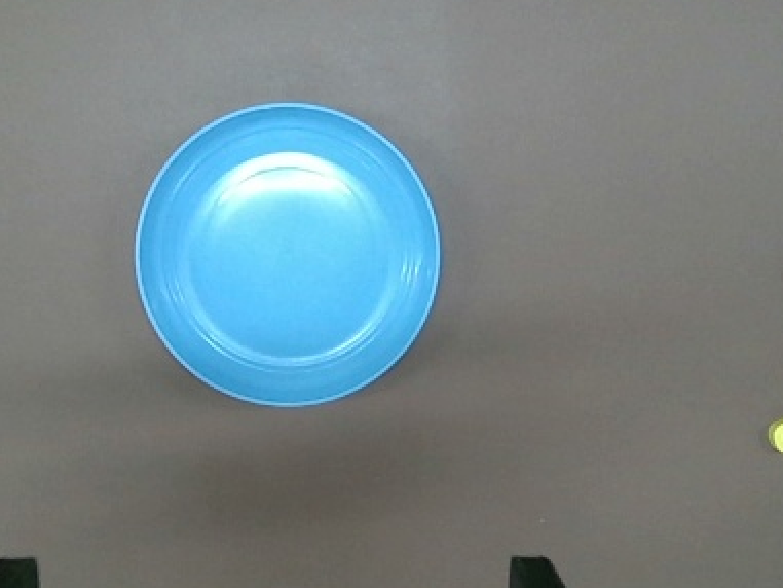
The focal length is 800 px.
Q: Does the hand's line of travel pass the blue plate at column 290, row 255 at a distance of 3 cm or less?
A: no
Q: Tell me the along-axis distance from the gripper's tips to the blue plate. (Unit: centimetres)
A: 37.5 cm
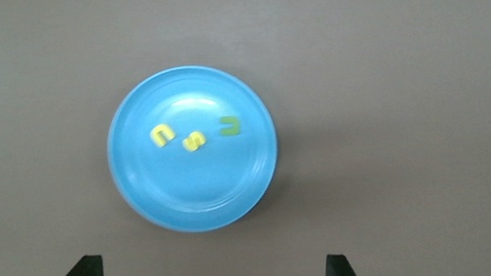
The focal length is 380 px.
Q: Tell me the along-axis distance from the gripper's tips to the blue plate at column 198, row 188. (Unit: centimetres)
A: 29.8 cm
